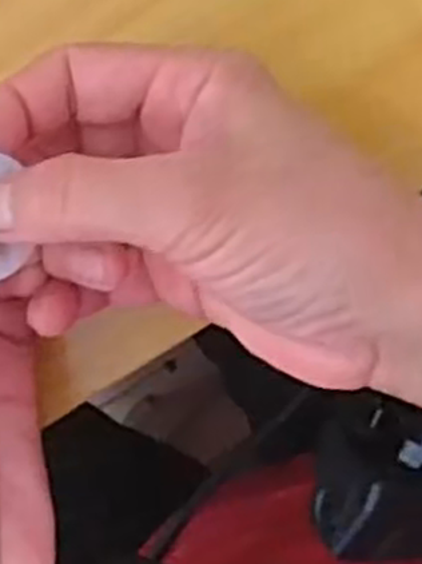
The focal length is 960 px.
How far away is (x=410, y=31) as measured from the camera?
29.3cm

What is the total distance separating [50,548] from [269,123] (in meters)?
0.137

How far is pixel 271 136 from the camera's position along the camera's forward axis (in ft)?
0.739

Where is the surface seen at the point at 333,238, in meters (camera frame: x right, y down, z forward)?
(0.027, -0.010, 0.213)

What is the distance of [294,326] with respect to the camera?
227 millimetres

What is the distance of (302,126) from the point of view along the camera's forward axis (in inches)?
9.09

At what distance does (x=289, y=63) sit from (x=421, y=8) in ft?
0.144

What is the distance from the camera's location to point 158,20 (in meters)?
0.298

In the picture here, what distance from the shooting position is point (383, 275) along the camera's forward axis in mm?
215

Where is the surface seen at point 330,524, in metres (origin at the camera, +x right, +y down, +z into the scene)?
(0.032, 0.065, 0.273)

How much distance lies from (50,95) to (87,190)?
1.65 inches

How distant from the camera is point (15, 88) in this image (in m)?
0.246

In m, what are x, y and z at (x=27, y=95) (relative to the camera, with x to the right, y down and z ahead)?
(-0.048, -0.049, 0.247)

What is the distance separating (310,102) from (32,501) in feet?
0.473

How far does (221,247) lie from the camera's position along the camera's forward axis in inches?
8.59

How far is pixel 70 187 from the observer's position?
22.3 cm
